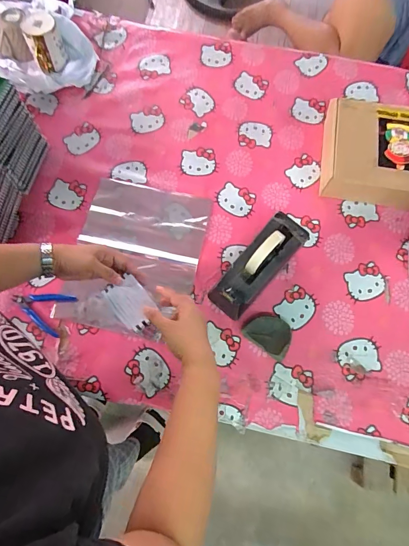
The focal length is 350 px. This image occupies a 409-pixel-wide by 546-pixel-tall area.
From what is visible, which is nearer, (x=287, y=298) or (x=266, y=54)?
(x=287, y=298)

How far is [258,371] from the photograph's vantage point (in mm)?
662

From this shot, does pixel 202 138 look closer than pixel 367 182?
No

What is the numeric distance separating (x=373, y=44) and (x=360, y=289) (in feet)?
3.37

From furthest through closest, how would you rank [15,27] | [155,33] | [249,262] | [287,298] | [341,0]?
1. [341,0]
2. [155,33]
3. [15,27]
4. [287,298]
5. [249,262]

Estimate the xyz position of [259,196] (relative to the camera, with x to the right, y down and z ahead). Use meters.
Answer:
(0.121, -0.168, 0.781)

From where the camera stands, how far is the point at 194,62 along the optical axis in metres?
0.89

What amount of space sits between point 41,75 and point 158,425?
3.581 ft

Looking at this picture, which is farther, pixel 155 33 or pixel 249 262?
pixel 155 33

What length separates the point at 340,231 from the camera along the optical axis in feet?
2.50

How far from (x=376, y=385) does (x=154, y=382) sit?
1.357 feet

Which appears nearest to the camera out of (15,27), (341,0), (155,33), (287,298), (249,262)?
(249,262)

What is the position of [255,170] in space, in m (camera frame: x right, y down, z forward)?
(0.113, -0.228, 0.790)

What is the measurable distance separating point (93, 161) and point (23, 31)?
1.033ft

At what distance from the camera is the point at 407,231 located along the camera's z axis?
76.4cm

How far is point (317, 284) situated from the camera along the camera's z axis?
28.36 inches

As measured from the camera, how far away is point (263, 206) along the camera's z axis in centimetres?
77.6

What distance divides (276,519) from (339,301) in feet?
2.99

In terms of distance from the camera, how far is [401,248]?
29.56 inches

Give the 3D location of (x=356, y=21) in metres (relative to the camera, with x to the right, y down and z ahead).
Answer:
(0.521, -0.859, 1.231)

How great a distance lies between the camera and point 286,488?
1.19 meters

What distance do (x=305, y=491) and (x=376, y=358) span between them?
740 mm

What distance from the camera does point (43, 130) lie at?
2.593 feet
